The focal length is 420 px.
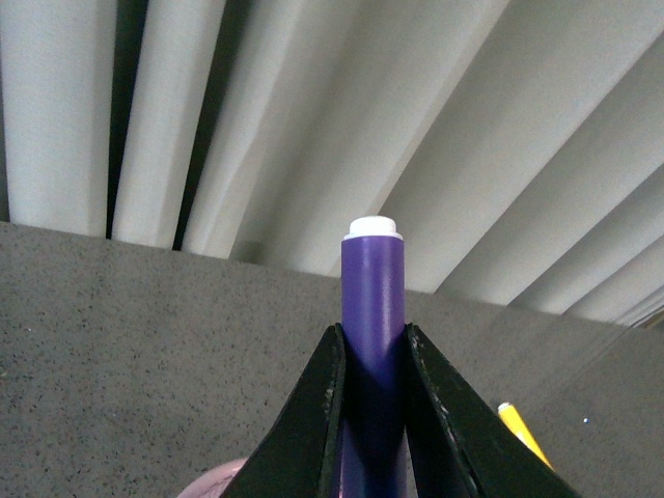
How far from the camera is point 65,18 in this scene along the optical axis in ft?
0.786

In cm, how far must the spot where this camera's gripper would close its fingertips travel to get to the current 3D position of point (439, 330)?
39.4

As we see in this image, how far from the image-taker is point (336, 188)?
0.396 meters

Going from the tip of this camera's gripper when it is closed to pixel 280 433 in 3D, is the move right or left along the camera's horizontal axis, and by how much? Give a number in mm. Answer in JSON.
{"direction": "left", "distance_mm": 17}

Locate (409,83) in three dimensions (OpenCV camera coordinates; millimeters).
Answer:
(61, -135, 325)

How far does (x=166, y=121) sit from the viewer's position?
0.974ft

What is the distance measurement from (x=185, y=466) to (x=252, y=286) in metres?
0.176

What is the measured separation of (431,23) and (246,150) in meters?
0.165

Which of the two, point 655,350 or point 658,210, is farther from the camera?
point 655,350

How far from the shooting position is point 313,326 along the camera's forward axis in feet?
1.282

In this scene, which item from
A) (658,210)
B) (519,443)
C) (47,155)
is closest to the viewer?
(519,443)

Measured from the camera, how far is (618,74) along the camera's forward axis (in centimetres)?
35.0

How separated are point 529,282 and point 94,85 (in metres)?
0.527

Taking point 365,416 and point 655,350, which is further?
point 655,350

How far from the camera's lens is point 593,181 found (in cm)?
45.5

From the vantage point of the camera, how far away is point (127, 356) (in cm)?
29.0

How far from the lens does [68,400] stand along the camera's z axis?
0.828 feet

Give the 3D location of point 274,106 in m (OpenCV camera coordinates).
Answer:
(-0.042, -0.108, 0.300)

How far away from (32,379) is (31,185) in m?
0.154

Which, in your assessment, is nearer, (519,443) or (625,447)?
(519,443)

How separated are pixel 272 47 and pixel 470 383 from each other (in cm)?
36.2

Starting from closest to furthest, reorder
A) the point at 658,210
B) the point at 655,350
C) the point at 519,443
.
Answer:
the point at 519,443 → the point at 658,210 → the point at 655,350

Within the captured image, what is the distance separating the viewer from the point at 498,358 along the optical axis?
48.4 cm

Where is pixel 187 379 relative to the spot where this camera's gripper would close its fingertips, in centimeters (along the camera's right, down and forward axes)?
(-11.3, 6.8, 19.5)

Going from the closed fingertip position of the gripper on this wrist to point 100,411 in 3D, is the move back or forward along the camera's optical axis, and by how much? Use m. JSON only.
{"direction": "forward", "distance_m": 0.154}

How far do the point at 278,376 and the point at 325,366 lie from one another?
0.872 ft

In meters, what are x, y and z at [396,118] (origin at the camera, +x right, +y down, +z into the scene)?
(0.054, -0.112, 0.341)
